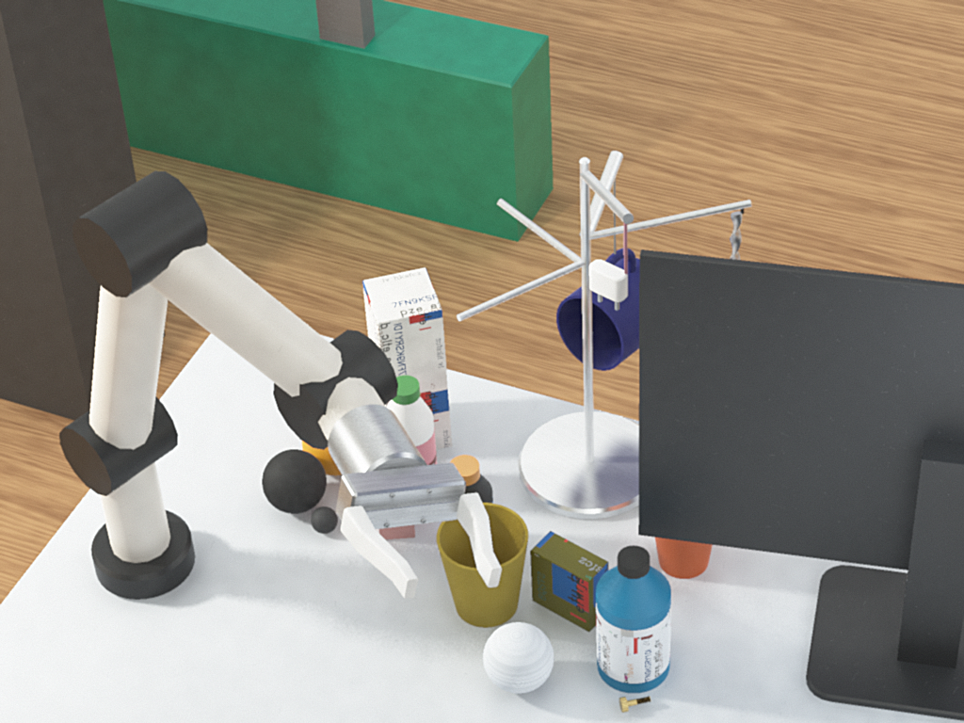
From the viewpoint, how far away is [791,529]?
2097mm

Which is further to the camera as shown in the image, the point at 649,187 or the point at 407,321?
the point at 649,187

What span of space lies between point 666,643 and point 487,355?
1.814 metres

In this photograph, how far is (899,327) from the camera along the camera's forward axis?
1904 millimetres

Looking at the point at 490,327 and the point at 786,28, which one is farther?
the point at 786,28

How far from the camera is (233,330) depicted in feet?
6.408

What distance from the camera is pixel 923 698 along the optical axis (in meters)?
2.112

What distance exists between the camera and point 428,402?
2349 millimetres

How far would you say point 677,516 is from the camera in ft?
6.950

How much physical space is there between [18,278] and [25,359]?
0.187m

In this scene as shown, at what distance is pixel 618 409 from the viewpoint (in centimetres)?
379.4

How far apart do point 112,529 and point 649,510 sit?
53.2 centimetres

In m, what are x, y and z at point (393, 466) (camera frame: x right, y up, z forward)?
(-0.075, -0.089, 1.927)

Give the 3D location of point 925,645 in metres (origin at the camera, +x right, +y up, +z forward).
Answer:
(0.417, -0.266, 2.124)

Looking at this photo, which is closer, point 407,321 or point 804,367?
point 804,367

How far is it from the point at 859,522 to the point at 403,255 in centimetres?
213.1

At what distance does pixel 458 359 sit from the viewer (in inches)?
153.74
